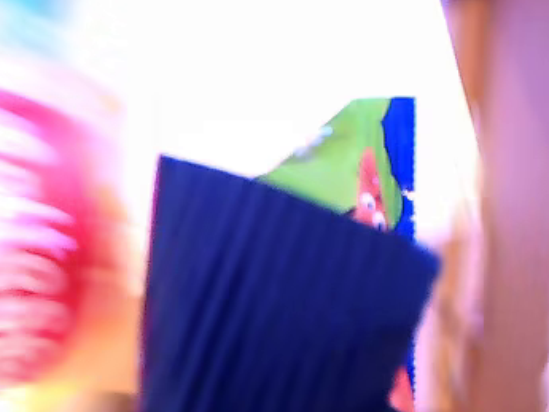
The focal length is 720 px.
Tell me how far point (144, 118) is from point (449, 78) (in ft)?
0.285

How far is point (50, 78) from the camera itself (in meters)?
0.194

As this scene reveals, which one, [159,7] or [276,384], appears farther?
[159,7]

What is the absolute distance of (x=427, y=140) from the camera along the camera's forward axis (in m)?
0.208

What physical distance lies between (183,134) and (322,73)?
0.140 feet

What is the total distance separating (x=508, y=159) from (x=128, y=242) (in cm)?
11.2

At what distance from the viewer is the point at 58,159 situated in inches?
7.45

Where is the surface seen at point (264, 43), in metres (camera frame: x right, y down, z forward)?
(-0.003, -0.045, 0.199)

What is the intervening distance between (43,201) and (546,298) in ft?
0.483

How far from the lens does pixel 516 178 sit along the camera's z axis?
0.212 meters

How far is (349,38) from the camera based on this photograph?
0.200 metres

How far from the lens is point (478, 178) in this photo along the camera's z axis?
21.1cm

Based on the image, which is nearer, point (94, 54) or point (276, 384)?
point (276, 384)

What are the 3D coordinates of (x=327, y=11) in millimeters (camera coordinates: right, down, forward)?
(15, -54, 198)

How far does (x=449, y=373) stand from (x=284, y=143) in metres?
0.086

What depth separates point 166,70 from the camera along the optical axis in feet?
0.653

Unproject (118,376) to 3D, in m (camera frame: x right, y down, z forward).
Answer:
(-0.047, 0.051, 0.215)

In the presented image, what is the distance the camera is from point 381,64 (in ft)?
0.663

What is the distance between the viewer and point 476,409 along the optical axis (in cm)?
22.5

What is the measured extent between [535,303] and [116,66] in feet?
0.460
